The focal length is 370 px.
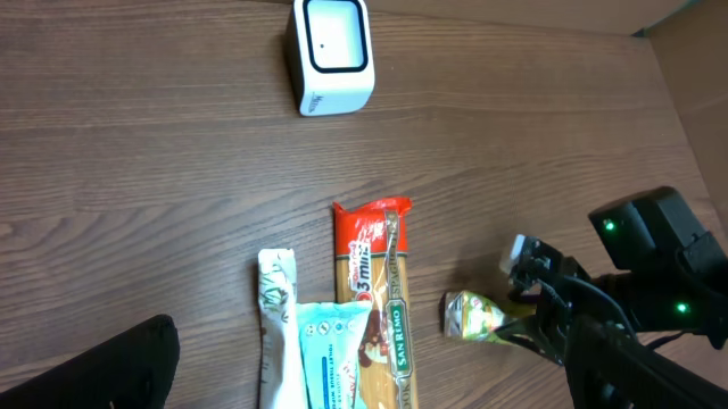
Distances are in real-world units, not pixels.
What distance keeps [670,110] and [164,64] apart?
3.173 ft

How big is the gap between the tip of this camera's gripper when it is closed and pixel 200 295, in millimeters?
324

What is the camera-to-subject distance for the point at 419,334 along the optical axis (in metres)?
0.45

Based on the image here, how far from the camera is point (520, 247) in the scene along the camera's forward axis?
38.8 cm

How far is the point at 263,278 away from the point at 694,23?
3.155ft

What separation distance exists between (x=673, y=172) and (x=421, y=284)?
642 millimetres

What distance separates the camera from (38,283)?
323 mm

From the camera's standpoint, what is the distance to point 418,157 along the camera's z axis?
510 millimetres

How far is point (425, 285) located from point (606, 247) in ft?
0.67

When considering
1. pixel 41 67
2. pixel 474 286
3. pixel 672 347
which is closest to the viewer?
pixel 41 67

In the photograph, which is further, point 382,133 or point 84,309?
point 382,133

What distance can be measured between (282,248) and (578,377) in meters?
0.35

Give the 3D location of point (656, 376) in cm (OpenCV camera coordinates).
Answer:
(5.1, 3.0, 6.4)

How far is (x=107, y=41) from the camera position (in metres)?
0.39

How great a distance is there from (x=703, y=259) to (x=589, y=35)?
2.001 ft

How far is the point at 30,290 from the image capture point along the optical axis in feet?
1.05

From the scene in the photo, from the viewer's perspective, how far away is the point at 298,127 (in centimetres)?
45.2

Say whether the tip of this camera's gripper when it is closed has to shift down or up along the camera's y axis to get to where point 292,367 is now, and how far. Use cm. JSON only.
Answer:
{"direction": "down", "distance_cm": 11.6}

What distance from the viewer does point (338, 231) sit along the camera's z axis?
16.72 inches

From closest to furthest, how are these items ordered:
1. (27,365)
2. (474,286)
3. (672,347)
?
(27,365)
(474,286)
(672,347)

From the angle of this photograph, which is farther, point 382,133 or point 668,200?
point 382,133

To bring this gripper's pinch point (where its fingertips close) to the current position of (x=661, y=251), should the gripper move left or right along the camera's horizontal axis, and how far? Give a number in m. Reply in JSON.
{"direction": "right", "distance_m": 0.255}

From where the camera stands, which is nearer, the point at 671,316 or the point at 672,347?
the point at 671,316

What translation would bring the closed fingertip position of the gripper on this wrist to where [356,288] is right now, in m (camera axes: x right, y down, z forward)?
(-0.008, 0.056, 0.307)

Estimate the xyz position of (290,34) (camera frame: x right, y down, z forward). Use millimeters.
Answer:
(-86, -197, 426)

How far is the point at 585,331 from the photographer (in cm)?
8.6

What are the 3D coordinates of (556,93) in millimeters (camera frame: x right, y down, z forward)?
(343, -200, 658)
